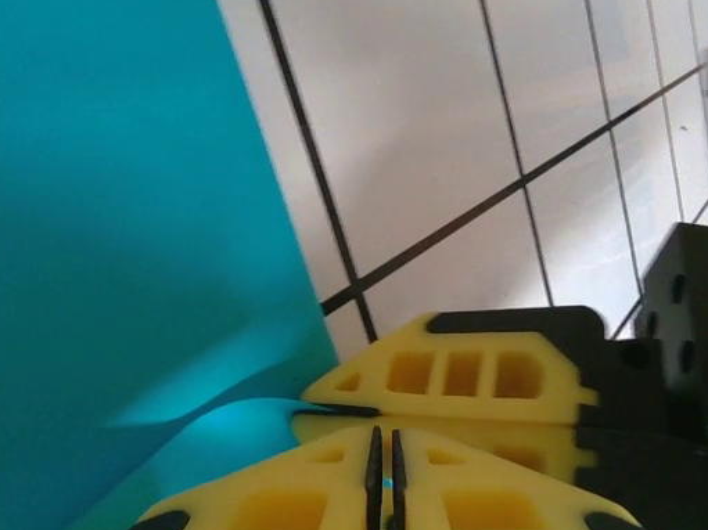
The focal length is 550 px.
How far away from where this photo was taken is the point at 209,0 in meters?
0.12

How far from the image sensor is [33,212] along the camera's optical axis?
0.308ft

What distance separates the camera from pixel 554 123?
233 millimetres

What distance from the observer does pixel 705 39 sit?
42.0 cm

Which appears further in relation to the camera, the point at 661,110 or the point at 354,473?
the point at 661,110

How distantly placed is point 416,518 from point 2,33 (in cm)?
9.7

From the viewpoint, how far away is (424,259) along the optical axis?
170mm

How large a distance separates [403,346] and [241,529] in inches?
2.65

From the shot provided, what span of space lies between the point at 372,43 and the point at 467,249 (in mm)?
74

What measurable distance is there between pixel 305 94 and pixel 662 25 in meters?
0.32

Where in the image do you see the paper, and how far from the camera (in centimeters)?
(79, 168), 9.9 centimeters

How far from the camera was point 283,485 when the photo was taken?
0.07 m

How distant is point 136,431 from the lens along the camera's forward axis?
4.15 inches

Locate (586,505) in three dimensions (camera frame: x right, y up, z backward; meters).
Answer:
(0.027, -0.028, -0.063)

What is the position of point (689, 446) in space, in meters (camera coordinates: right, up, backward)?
(0.059, -0.032, -0.093)

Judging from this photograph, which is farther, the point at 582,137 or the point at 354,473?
the point at 582,137

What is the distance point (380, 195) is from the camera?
15.7 centimetres

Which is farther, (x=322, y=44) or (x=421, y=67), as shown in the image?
(x=421, y=67)
